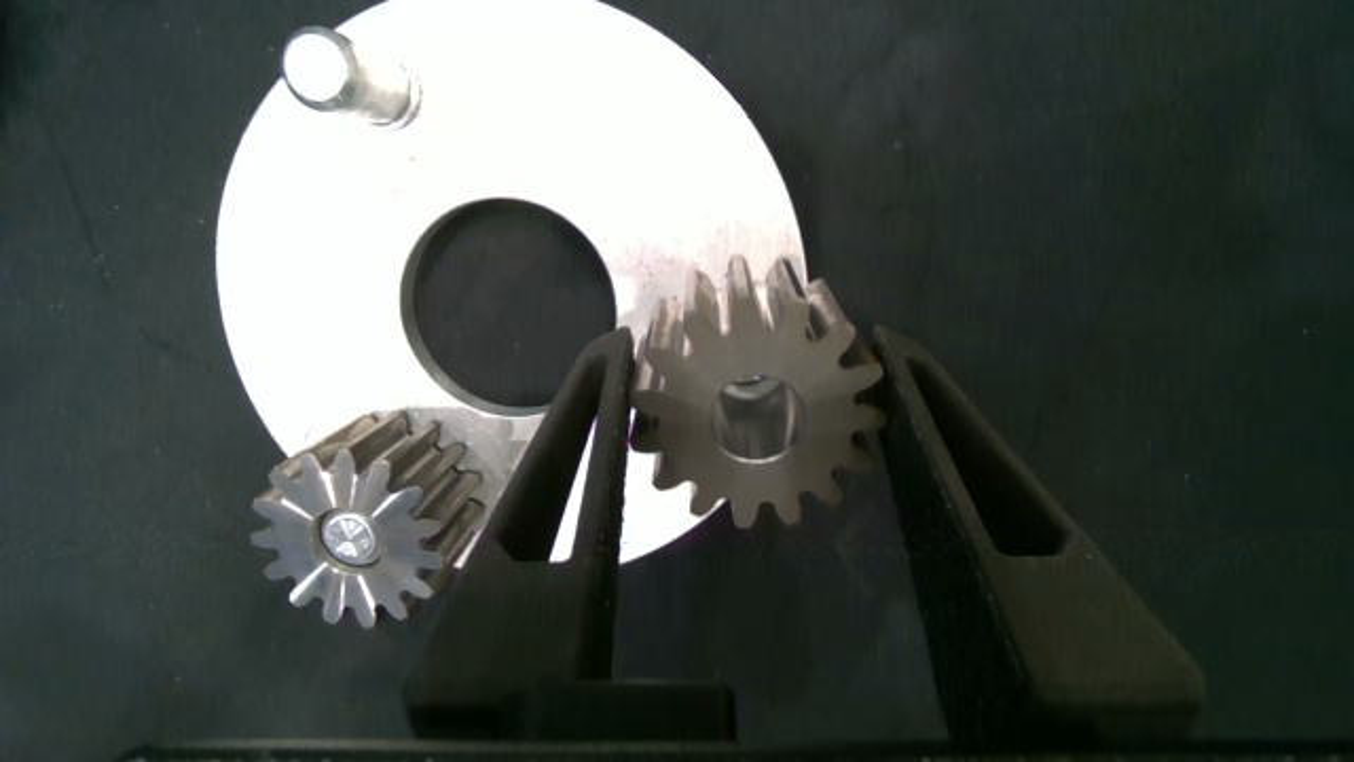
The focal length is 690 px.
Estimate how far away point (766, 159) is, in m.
0.149
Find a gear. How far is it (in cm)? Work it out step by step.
Position in the image: (749, 422)
Edge pixels: (758, 295), (758, 511)
Span in pixels = 511 - 295 = 216 px
Actual span ≈ 3.5 cm
Distance = focal length * actual span / span in pixels = 690 * 3.5 / 216 = 11.2 cm
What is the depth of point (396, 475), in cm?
14.5
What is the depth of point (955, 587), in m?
0.081
